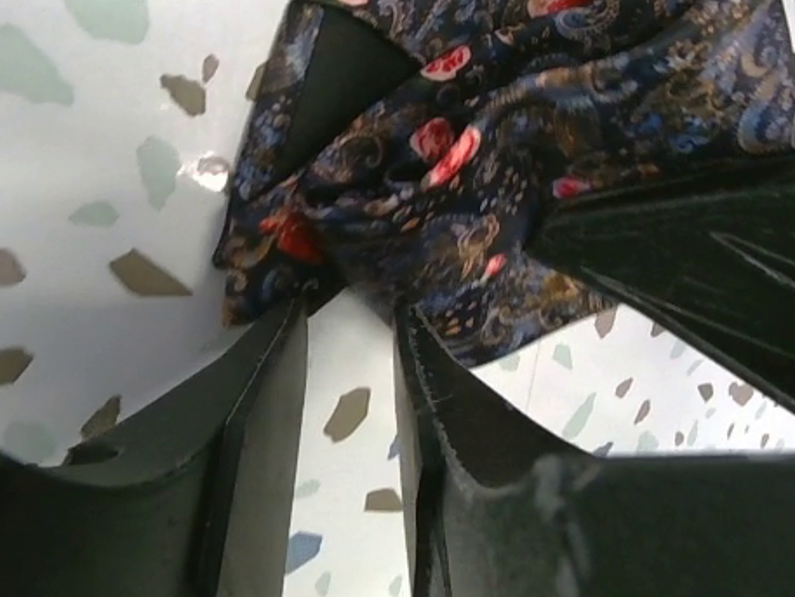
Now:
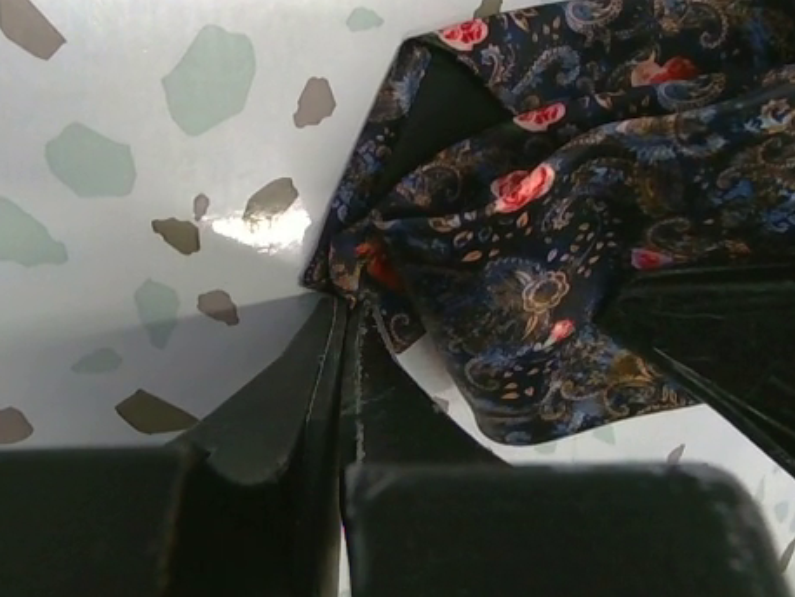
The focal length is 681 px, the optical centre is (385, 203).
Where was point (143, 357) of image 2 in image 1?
[140, 216]
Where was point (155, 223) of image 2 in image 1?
[164, 78]
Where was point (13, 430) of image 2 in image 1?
[5, 273]
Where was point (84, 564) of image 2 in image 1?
on the gripper
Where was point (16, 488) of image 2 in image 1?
on the gripper
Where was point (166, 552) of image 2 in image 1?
on the gripper
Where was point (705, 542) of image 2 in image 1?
on the gripper
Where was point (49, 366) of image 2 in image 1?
[47, 211]
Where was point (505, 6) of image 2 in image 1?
out of view
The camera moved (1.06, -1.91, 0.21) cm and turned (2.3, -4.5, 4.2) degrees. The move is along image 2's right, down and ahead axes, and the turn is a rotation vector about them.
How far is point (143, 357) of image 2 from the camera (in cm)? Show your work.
Same point in image 1: (140, 216)
Lens distortion: small
Corrected for the turn = (140, 216) rotated by (-2.3, 4.5, -4.2) degrees = (201, 258)
Parallax in y = 258 - 357 = -99 px
Pixels from centre = 258 - 203 = 55 px
Depth = (focal length × move down - pixels from centre × move ahead) / parallax = (681 × (-1.91) - 55 × 0.21) / (-99) = (-1300.71 - 11.55) / (-99) = -1312.26 / (-99) = 13.3 cm
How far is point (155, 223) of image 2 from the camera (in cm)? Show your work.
Same point in image 1: (164, 78)
Lens distortion: small
Corrected for the turn = (164, 78) rotated by (-2.3, 4.5, -4.2) degrees = (216, 123)
Parallax in y = 123 - 223 = -100 px
Pixels from centre = 123 - 203 = -80 px
Depth = (focal length × move down - pixels from centre × move ahead) / parallax = (681 × (-1.91) - (-80) × 0.21) / (-100) = (-1300.71 - (-16.8)) / (-100) = -1283.91 / (-100) = 12.8 cm
